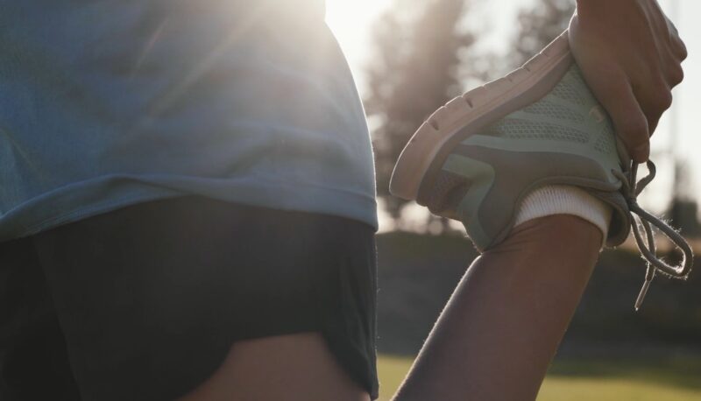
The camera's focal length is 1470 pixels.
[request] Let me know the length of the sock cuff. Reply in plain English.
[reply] My estimate is 0.07 meters.
